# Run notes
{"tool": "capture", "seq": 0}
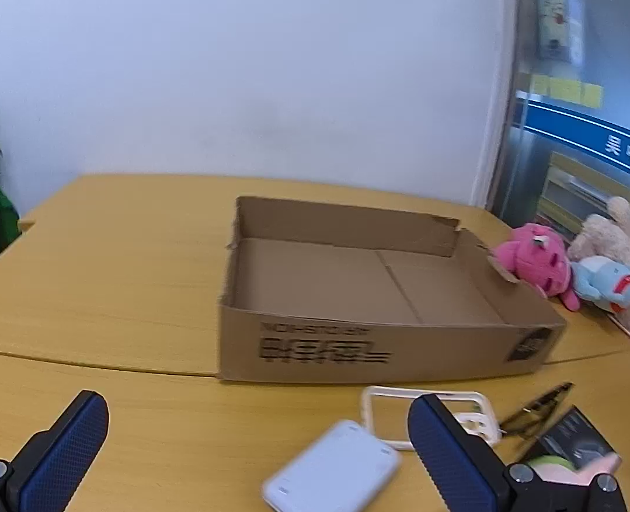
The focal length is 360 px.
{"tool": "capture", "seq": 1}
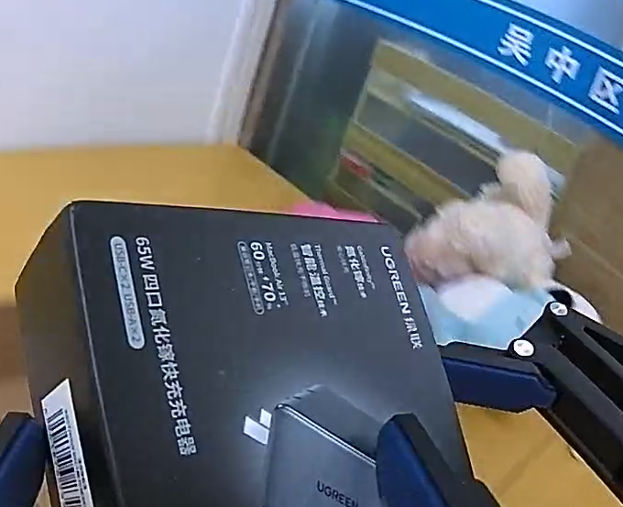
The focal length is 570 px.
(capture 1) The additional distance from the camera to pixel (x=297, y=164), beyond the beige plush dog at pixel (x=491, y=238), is 47.3 cm.
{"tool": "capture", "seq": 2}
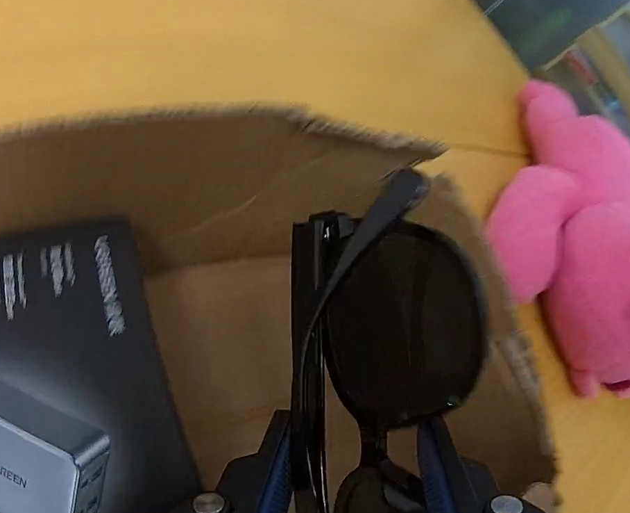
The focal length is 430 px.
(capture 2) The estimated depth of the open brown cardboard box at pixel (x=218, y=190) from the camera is 14.8 cm.
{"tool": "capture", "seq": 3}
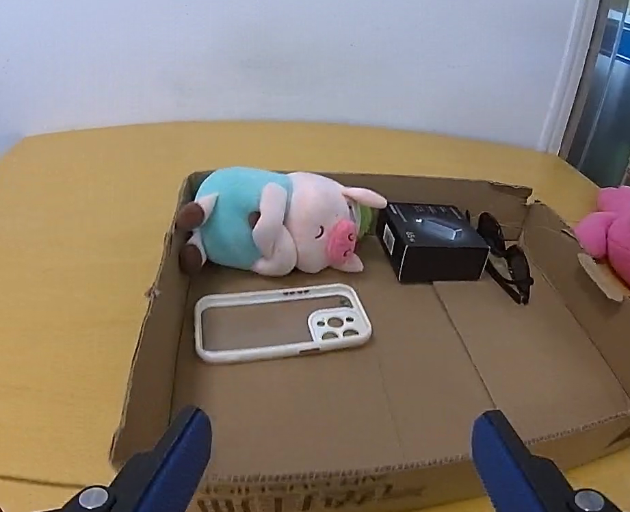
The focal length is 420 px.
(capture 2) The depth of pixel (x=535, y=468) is 13.3 cm.
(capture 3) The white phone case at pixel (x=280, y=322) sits 37.3 cm from the camera.
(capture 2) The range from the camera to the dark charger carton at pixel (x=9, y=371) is 9.2 cm.
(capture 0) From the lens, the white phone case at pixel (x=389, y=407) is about 33.5 cm away.
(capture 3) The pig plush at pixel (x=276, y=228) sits 38.4 cm from the camera.
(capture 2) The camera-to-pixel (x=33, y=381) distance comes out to 9.5 cm.
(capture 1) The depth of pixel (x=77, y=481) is 9.5 cm.
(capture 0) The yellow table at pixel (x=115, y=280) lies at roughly 44.7 cm from the camera.
